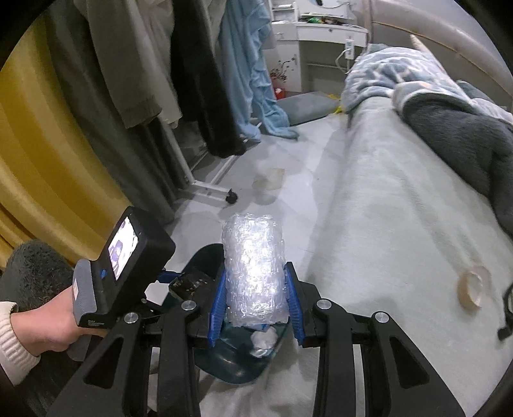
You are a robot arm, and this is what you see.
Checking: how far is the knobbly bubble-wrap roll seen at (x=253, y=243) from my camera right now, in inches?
4.4 in
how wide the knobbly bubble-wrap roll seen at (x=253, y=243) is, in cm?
3.2 cm
